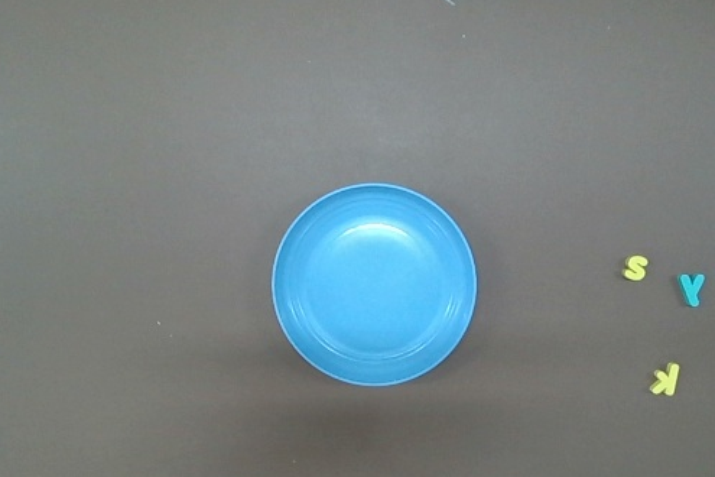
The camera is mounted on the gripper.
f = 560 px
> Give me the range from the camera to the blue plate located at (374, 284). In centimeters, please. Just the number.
56.2
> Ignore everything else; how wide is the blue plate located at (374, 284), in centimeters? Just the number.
19.9
